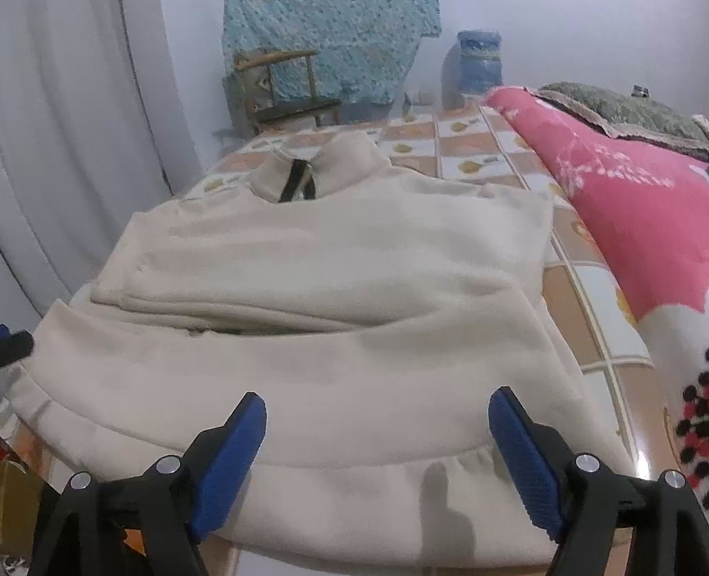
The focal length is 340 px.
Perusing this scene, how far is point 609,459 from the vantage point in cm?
9.6

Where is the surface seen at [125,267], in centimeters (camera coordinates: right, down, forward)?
(-25.0, -2.5, 31.2)

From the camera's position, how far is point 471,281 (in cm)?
20.4

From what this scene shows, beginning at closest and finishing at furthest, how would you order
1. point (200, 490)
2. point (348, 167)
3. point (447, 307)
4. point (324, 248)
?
1. point (200, 490)
2. point (447, 307)
3. point (324, 248)
4. point (348, 167)

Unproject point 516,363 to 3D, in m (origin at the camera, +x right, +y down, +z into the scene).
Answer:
(0.083, 0.038, 0.159)

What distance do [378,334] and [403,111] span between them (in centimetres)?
207.5

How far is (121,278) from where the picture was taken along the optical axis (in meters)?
0.298

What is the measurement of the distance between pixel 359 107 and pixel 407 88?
1.043 ft

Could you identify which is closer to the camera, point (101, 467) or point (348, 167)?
point (101, 467)

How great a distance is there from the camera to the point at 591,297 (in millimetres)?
194

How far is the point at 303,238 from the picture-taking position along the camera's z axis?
29.3 centimetres

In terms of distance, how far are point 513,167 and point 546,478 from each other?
1.373 ft

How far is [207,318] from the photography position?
23.8 cm

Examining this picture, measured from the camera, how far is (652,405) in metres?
0.124

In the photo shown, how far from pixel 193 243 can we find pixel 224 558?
0.922 feet

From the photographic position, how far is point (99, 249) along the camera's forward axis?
1166 millimetres

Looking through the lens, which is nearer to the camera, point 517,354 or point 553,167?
point 517,354
